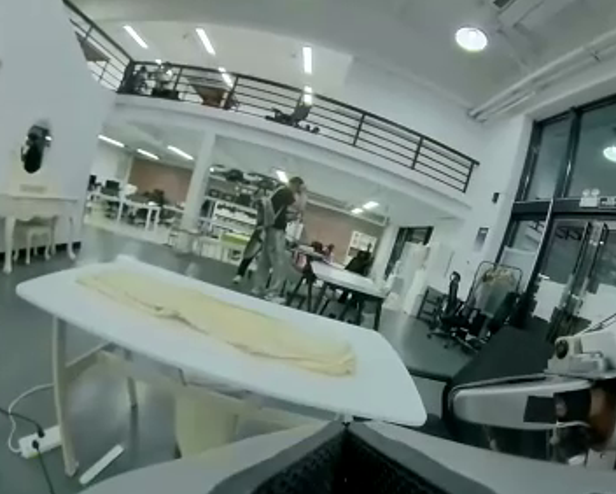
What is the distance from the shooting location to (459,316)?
12.442ft

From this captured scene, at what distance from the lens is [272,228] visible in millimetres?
3509

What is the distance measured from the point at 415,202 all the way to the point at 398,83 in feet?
8.786

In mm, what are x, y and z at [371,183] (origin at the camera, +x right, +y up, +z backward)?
(1286, 1341, -5353)

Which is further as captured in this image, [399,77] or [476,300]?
[399,77]

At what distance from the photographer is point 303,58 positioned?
21.904ft

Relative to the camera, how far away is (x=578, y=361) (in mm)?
130

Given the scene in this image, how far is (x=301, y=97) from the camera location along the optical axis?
5286 millimetres

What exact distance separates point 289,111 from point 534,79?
4683 millimetres

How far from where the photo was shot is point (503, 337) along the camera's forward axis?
906mm

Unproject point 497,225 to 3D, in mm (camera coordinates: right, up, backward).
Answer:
(3349, 503, -4049)

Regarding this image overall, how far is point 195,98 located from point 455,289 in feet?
21.775

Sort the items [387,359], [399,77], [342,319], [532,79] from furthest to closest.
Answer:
[399,77]
[532,79]
[342,319]
[387,359]

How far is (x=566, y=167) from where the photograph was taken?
9.883 ft

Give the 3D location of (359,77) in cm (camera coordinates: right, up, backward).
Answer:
(101.4, 369.8, -532.8)

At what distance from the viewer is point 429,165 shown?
17.069 feet

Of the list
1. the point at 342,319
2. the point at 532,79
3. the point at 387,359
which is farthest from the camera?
the point at 532,79

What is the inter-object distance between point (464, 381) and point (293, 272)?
79.51 inches

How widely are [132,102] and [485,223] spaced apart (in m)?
7.465

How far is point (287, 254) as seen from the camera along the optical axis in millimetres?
2857

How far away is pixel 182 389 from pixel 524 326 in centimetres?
425.8

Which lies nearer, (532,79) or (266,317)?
(266,317)

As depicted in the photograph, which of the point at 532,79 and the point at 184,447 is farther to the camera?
the point at 532,79
